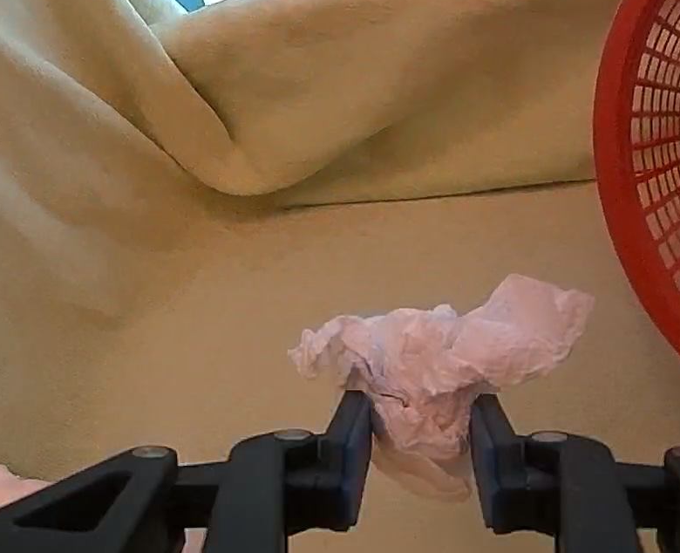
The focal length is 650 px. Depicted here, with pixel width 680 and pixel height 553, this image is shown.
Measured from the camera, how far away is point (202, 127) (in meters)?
0.49

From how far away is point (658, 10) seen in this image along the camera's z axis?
20.0 cm

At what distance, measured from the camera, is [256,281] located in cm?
46.5

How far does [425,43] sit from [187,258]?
0.25 meters

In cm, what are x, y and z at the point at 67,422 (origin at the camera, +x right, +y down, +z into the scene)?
(-18.0, 9.5, 39.3)

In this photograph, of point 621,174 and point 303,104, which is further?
point 303,104

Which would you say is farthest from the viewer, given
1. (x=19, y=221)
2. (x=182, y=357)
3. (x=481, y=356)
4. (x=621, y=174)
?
(x=182, y=357)

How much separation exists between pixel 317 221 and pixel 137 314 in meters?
0.15

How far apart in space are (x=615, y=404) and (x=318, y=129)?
0.946 feet

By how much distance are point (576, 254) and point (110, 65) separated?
346 mm

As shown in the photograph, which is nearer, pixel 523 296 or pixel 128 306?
pixel 523 296

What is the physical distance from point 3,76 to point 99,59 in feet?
0.30

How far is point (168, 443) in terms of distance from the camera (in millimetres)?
368

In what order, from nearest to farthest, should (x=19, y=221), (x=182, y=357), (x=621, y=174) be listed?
(x=621, y=174)
(x=19, y=221)
(x=182, y=357)

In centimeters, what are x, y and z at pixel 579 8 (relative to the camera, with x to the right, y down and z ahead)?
(14.8, -17.0, 36.6)

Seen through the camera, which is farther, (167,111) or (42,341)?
(167,111)

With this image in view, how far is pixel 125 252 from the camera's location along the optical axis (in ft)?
1.51

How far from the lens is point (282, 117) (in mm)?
477

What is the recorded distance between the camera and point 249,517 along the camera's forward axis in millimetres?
78

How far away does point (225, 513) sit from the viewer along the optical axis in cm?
7.9

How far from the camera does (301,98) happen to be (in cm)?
46.1

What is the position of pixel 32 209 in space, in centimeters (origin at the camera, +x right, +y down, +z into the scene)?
(-19.9, -4.0, 38.4)

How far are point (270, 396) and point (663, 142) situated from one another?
9.85 inches
